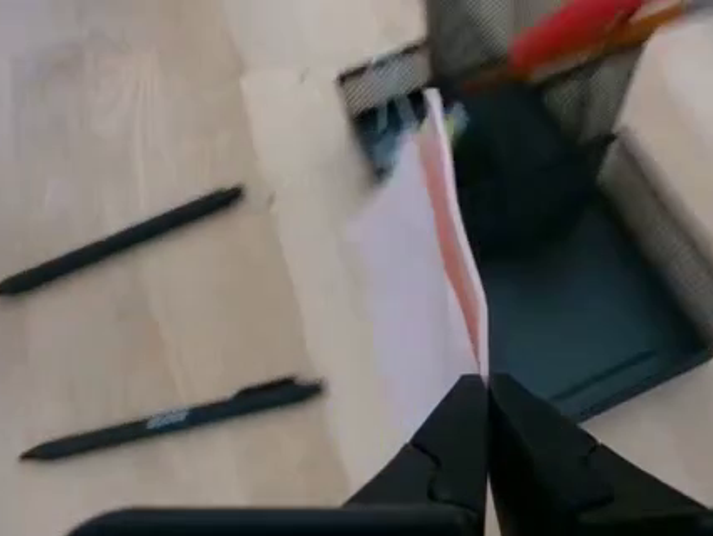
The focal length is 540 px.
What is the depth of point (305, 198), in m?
0.298
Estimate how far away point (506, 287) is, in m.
0.266
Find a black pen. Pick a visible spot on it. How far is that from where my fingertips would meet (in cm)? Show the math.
Where the fingertips would meet: at (481, 397), depth ≈ 10.9 cm
Black pen: at (280, 392), depth ≈ 25.4 cm
Ahead = object depth - fingertip depth = 25.4 - 10.9 = 14.5 cm
Right of the fingertips ≈ -8.0 cm
Down from the fingertips ≈ 2.3 cm
Distance = √(ahead² + right² + down²) = √(14.5² + (-8.0)² + 2.3²) = 16.7 cm
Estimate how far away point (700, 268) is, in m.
0.222
